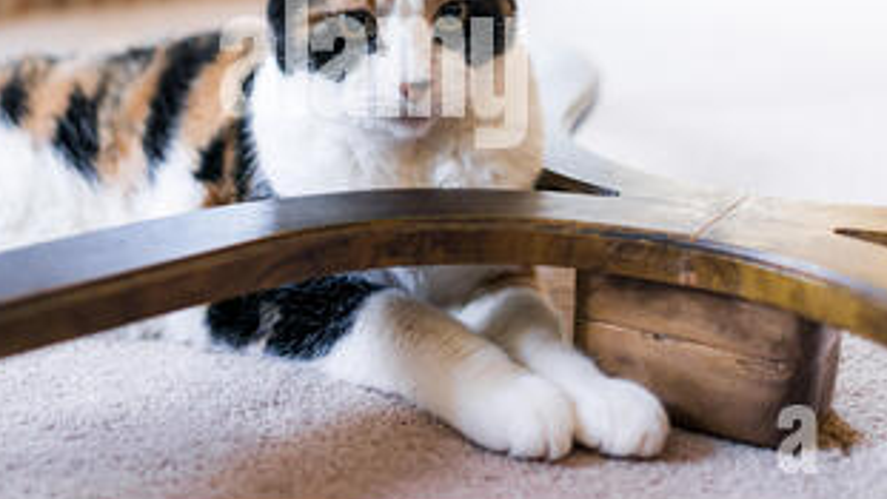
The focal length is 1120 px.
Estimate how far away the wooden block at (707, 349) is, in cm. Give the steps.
Opposite edges: (572, 331), (834, 393)
Actual size ~ 19.1 cm
Size in pixels = sqrt((834 - 572)**2 + (393 - 331)**2) = 269 px
Distance = focal length * actual size / size in pixels = 1120 * 19.1 / 269 = 79.5 cm
